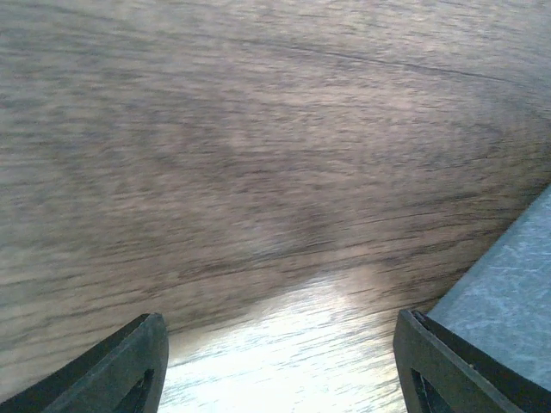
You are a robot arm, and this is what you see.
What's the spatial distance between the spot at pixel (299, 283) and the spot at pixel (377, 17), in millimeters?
95 mm

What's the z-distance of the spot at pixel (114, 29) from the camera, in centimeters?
8.8 cm

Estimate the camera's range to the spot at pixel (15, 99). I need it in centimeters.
8.2 cm

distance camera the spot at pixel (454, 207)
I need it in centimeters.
13.5 cm

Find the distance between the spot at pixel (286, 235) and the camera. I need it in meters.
0.110 m

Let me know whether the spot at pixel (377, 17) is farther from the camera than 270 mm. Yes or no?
no

